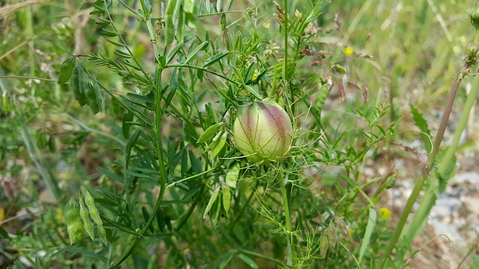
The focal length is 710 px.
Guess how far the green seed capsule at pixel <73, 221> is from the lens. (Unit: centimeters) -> 30.1 centimeters
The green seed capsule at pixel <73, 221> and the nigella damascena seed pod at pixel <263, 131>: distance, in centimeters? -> 8.9 centimeters
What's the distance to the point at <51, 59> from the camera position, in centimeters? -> 44.8 centimeters
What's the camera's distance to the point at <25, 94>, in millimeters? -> 441 millimeters
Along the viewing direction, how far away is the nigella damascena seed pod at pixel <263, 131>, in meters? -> 0.288 meters
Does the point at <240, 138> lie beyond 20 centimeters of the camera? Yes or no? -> yes
